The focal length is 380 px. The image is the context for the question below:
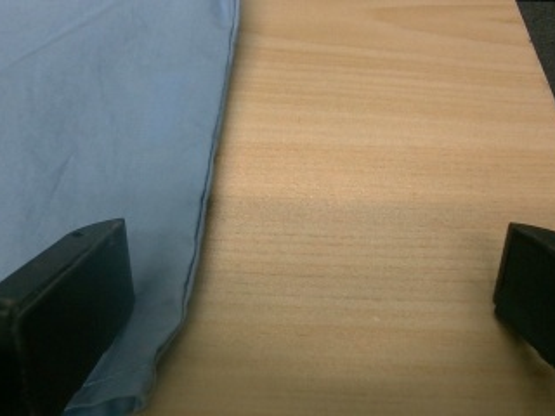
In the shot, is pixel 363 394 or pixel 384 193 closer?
pixel 363 394

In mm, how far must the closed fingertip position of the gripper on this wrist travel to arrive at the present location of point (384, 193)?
25

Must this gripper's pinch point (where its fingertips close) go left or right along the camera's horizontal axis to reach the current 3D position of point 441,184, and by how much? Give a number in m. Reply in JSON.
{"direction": "right", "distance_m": 0.041}

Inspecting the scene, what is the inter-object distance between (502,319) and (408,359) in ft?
0.090

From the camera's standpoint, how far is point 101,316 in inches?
2.79

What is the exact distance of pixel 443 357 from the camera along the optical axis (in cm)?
9.3

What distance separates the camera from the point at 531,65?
138 mm

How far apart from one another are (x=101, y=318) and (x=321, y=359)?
0.170 feet

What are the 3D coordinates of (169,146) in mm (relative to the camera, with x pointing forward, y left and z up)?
(119, 34, 19)

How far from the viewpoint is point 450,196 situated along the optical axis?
0.370ft

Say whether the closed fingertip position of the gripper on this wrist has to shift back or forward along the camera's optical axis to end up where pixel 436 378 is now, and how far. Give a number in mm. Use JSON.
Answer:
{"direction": "back", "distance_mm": 22}

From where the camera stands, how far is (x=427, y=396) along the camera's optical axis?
0.089 metres

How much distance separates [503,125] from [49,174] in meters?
0.146

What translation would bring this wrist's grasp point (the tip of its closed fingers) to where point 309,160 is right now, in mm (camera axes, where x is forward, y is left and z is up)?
(6, -1, 21)

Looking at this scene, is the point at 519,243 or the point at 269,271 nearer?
the point at 519,243

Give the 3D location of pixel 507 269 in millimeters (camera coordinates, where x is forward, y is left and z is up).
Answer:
(81, -50, -13)

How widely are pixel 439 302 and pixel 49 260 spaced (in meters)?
0.090

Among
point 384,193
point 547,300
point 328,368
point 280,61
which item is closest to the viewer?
point 547,300

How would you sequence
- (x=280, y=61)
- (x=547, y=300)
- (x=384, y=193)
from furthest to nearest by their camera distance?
(x=280, y=61)
(x=384, y=193)
(x=547, y=300)

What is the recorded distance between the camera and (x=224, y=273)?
0.334 feet

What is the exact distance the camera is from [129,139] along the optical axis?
120mm

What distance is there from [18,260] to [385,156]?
110 millimetres

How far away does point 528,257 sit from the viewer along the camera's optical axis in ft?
0.246

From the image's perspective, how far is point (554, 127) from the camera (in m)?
0.125

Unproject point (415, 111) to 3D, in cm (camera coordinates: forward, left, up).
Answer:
(12.7, -4.7, 3.3)

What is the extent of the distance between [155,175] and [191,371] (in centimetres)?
5.7

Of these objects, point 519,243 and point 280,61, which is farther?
point 280,61
